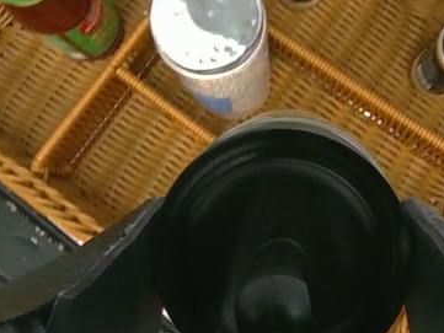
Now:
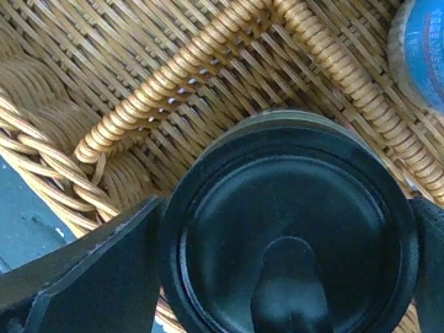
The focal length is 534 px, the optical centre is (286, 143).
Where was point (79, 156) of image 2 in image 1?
[33, 168]
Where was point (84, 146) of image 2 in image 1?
[34, 161]
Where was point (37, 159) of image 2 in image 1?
[12, 172]
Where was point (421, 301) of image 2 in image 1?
on the gripper
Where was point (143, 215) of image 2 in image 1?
on the gripper
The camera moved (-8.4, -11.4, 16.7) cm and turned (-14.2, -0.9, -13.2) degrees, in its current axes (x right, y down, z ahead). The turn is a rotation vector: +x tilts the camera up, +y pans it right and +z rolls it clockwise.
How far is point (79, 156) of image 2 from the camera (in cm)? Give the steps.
In image 1: (33, 168)
Lens distortion: small
Without the rotation = (33, 168) rotated by (14.2, 0.9, 13.2) degrees = (52, -24)
Parallax in y = -24 - 156 = -180 px
Pixels from centre = -24 - 143 = -167 px
Depth = (focal length * move down - pixels from centre * move ahead) / parallax = (534 * (-11.4) - (-167) * 16.7) / (-180) = (-6087.6 - (-2788.9)) / (-180) = -3298.7 / (-180) = 18.3 cm
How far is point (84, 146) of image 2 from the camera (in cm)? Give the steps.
In image 1: (34, 161)
Lens distortion: small
Without the rotation = (34, 161) rotated by (14.2, 0.9, 13.2) degrees = (53, -31)
Parallax in y = -31 - 146 = -177 px
Pixels from centre = -31 - 143 = -174 px
Depth = (focal length * move down - pixels from centre * move ahead) / parallax = (534 * (-11.4) - (-174) * 16.7) / (-177) = (-6087.6 - (-2905.8)) / (-177) = -3181.8 / (-177) = 18.0 cm
